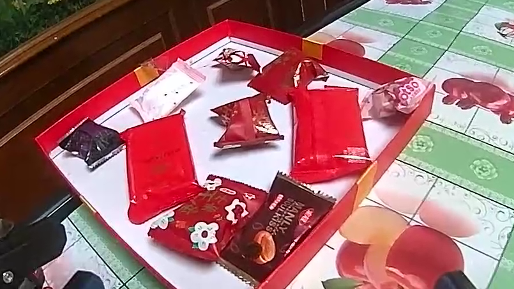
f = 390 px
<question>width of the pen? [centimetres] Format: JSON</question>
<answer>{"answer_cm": null}</answer>
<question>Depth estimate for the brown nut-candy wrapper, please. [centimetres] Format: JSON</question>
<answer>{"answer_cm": 24.2}</answer>
